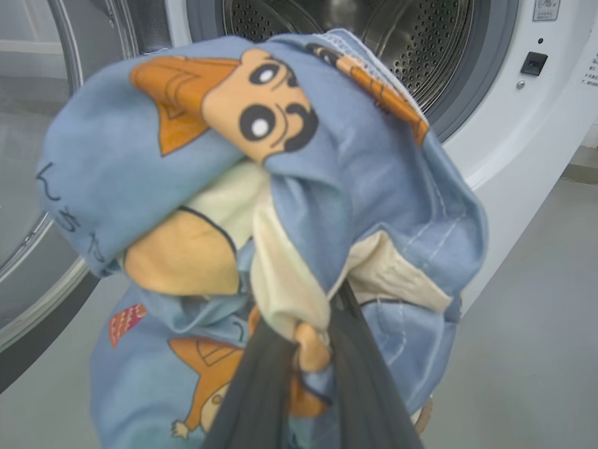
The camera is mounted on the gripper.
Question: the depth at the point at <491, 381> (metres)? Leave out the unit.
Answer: 0.476

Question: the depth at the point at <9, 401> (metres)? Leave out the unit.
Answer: 0.428

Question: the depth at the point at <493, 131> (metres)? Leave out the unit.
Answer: 0.331

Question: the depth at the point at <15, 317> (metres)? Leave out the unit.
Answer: 0.160

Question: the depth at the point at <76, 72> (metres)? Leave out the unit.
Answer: 0.210

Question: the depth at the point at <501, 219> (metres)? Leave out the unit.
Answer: 0.389

